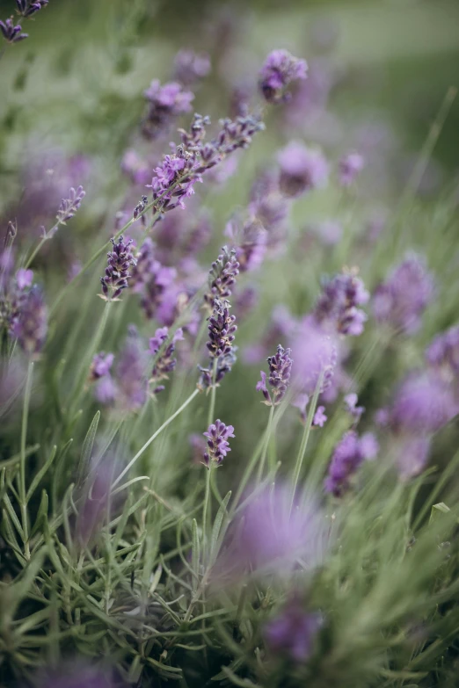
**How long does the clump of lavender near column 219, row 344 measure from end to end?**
3 centimetres

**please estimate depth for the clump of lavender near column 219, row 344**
29 centimetres

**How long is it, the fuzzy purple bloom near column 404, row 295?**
4 centimetres

